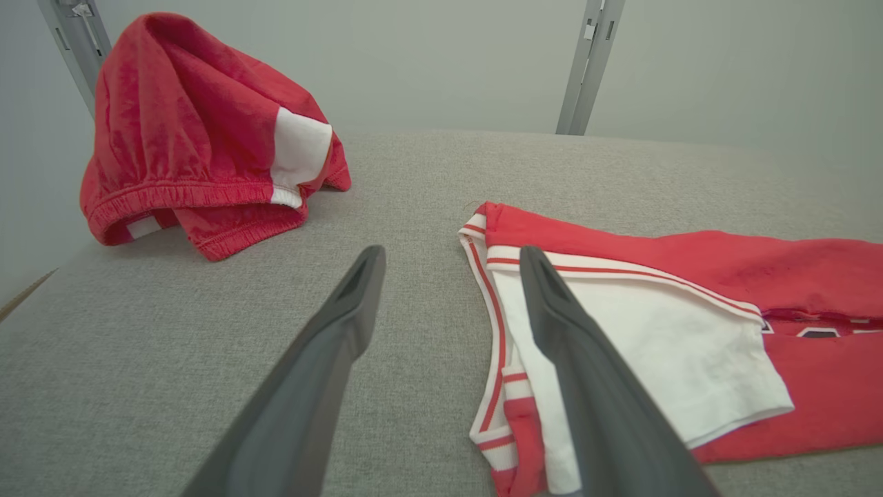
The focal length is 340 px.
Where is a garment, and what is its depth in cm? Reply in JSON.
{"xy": [219, 149], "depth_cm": 23.2}
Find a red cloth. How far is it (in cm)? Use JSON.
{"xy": [810, 280], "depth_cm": 23.0}
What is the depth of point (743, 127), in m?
0.798
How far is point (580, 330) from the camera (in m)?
0.074
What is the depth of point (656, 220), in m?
0.300
